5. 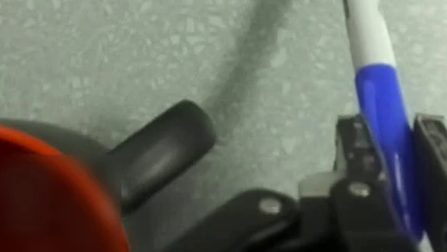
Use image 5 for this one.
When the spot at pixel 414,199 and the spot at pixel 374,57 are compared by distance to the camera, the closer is the spot at pixel 414,199.
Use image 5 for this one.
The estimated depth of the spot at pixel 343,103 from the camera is 23.7cm.
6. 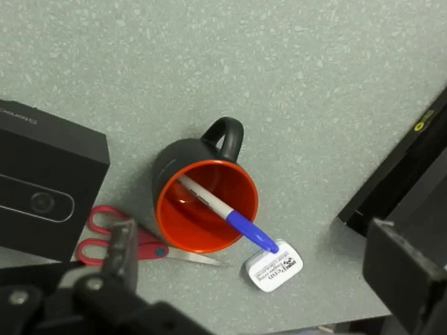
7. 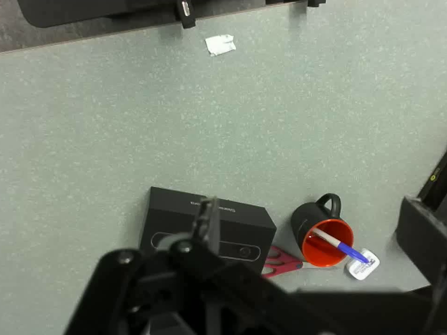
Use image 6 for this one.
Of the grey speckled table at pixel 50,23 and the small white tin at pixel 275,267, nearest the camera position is the grey speckled table.
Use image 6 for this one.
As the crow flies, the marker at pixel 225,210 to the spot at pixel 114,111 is 13.8cm.
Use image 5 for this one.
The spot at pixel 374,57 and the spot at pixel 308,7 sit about 6.5cm from each other.
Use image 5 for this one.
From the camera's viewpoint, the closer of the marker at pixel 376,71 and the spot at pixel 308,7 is the marker at pixel 376,71.
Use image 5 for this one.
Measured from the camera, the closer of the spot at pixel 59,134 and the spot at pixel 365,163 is the spot at pixel 365,163.
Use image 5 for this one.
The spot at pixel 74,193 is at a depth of 23.4cm.
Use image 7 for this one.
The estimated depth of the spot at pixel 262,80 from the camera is 52.7cm.
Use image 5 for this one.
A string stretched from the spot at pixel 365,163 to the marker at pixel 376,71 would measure 4.2cm.
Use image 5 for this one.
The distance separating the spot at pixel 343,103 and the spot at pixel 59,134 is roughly 10.2cm.
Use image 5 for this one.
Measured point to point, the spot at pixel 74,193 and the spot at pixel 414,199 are 12.9cm apart.
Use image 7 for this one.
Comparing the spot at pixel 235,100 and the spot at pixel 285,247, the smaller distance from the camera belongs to the spot at pixel 235,100.
